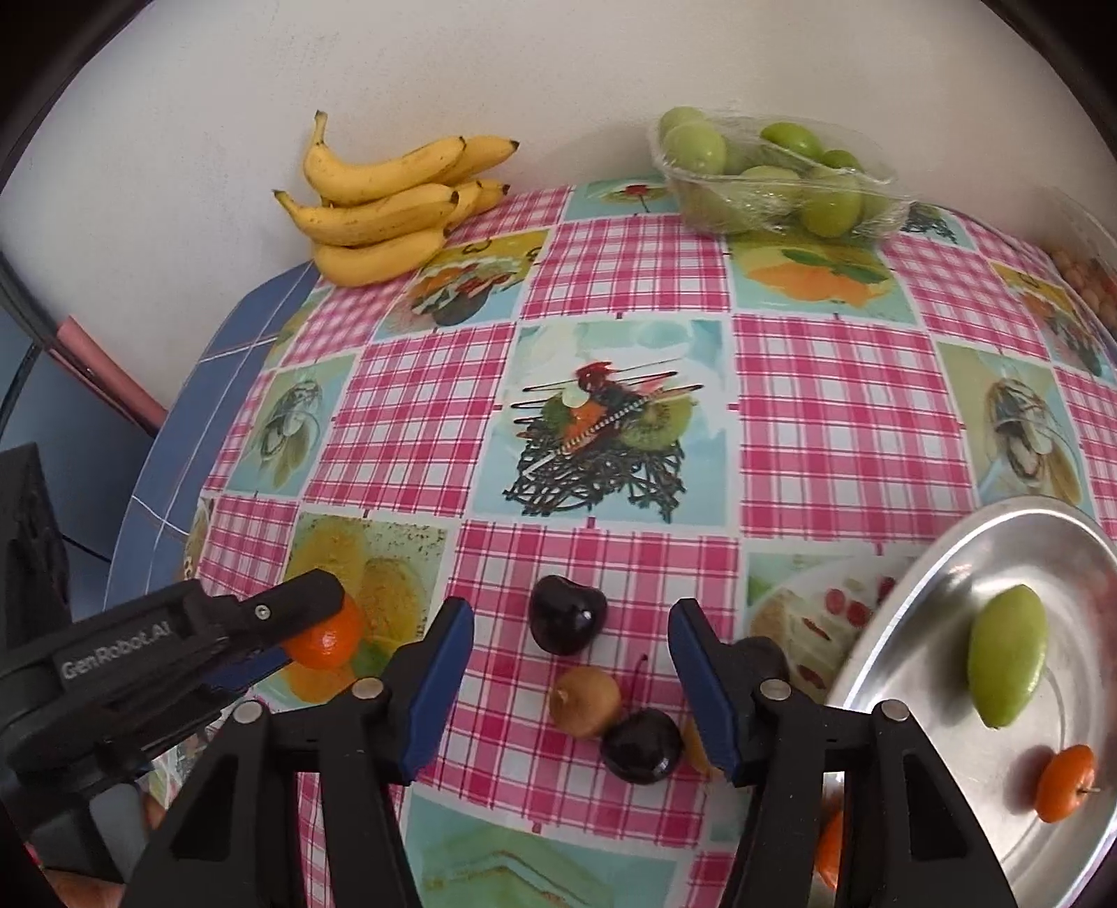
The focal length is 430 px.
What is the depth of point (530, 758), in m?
0.144
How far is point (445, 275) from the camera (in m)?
0.302
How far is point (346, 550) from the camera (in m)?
0.210
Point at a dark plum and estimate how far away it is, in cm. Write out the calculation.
Location: (564, 610)
Endpoints: (528, 605), (599, 629)
Apparent span = √((599 − 528)² + (629 − 605)²) = 75 px
Physical span ≈ 2.7 cm
Distance from the camera = focal length × physical span / apparent span = 430 × 2.7 / 75 = 15.5 cm
